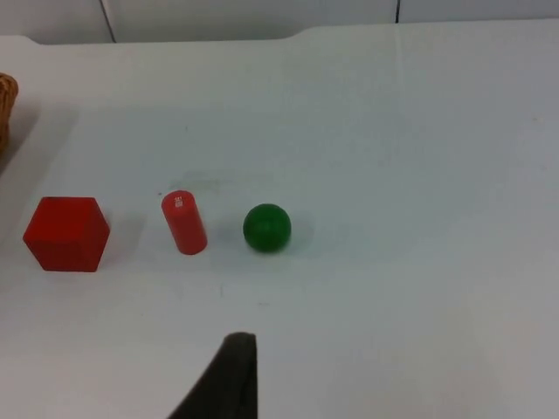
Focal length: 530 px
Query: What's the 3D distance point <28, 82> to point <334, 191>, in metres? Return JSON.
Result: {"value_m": 0.432}
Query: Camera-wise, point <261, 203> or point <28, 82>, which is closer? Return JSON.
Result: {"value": "point <261, 203>"}
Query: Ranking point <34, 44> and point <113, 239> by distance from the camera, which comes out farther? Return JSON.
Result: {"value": "point <34, 44>"}
